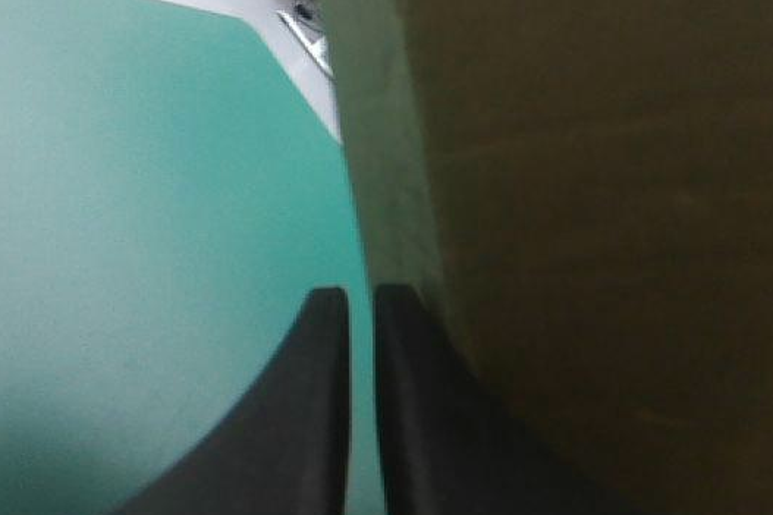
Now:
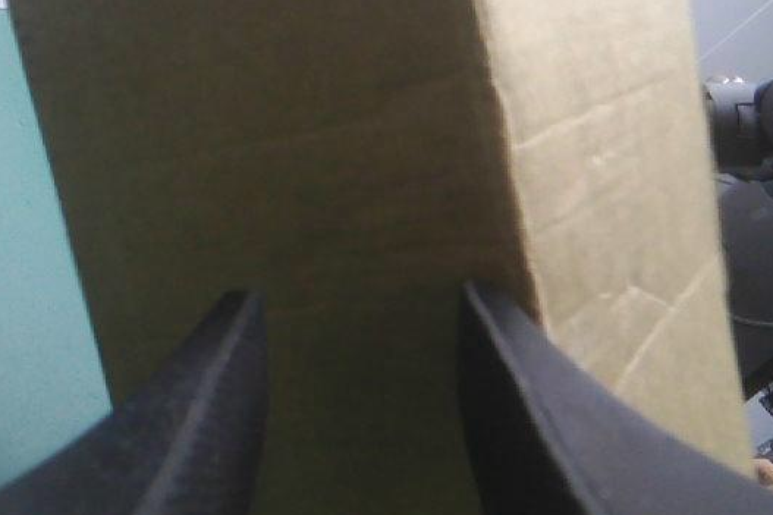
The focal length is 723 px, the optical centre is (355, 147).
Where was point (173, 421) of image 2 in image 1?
on the gripper
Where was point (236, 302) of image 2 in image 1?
on the gripper
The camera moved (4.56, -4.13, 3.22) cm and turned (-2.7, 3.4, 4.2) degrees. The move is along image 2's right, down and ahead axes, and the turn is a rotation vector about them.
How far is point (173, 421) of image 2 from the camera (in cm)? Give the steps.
Same point in image 1: it moves with the camera, so can't triangulate
Estimated depth ≈ 7.8 cm
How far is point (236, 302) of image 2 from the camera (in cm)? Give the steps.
Same point in image 1: it moves with the camera, so can't triangulate
Estimated depth ≈ 10.8 cm
